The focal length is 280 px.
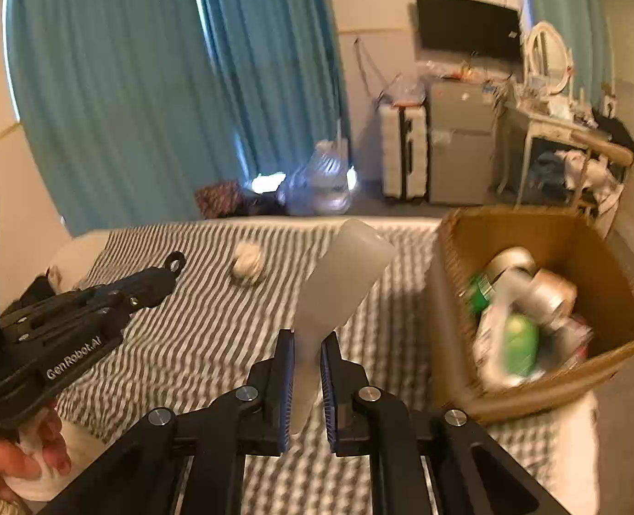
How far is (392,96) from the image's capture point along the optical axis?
4.701 ft

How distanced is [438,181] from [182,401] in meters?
1.737

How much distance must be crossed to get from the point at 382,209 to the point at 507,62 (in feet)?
4.798

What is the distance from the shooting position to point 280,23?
59.67 inches

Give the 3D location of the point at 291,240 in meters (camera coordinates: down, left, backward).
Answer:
(-0.034, 0.051, -0.567)

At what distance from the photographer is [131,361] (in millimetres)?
395

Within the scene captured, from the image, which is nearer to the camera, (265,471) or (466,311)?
(466,311)

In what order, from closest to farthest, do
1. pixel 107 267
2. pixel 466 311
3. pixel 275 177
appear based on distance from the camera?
pixel 466 311 < pixel 107 267 < pixel 275 177

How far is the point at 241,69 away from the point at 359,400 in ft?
7.705

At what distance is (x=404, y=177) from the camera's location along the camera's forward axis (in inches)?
65.01

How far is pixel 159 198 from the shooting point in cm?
137.7

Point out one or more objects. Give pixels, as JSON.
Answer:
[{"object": "white frosted bottle", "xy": [341, 274]}, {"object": "cardboard box", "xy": [619, 279]}]

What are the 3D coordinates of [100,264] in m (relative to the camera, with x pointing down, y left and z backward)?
(0.016, 0.627, -0.646)

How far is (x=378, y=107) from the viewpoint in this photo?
156.6 centimetres

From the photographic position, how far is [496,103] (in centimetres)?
144.3

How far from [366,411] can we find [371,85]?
2056mm

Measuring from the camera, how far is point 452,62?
1399mm

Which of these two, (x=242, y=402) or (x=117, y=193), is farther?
(x=117, y=193)
